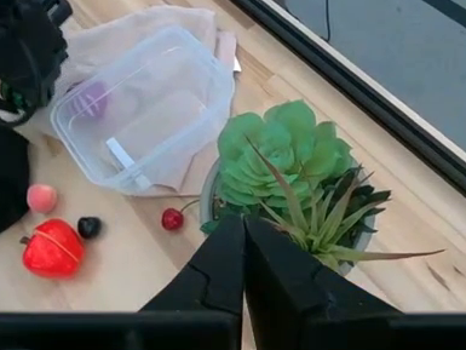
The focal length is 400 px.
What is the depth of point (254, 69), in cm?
49.4
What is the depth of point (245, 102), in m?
0.476
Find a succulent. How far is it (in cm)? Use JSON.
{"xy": [299, 143], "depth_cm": 28.1}
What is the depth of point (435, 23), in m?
1.432
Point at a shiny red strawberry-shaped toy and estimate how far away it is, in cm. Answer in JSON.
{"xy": [55, 252], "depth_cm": 38.6}
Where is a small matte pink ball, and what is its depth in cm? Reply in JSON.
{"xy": [40, 195], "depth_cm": 43.5}
